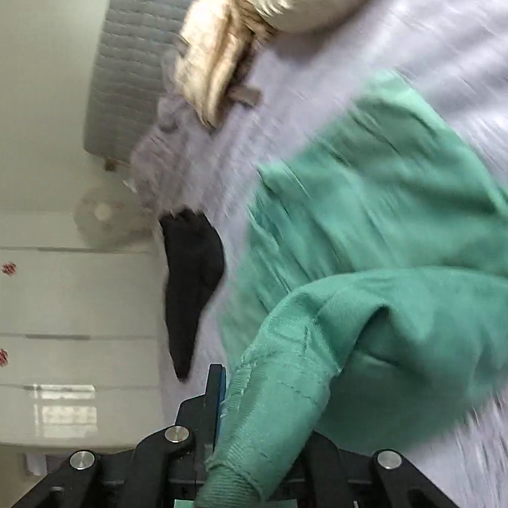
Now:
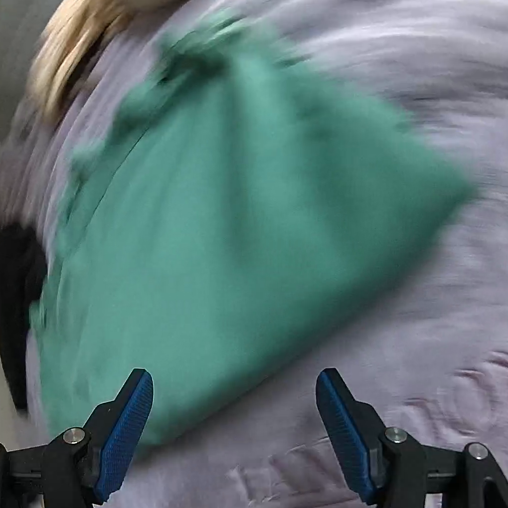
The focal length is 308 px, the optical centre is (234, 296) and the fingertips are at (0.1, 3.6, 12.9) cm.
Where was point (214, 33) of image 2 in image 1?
[380, 89]
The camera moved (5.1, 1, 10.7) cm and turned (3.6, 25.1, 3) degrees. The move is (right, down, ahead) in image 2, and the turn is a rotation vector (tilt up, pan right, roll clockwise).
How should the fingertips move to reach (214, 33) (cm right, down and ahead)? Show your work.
Match in image 1: (380, 89)
Lens distortion: too large to triangulate
Estimated depth ~ 17.2 cm
Right of the camera ~ -1.6 cm
Down from the camera ~ -20.3 cm
From the fingertips = (right, down, depth) - fingertips = (-1.6, -20.3, 17.2) - (0.1, 3.6, 12.9) = (-1.7, -23.9, 4.3) cm
If I closed now, would that point be between the fingertips? no
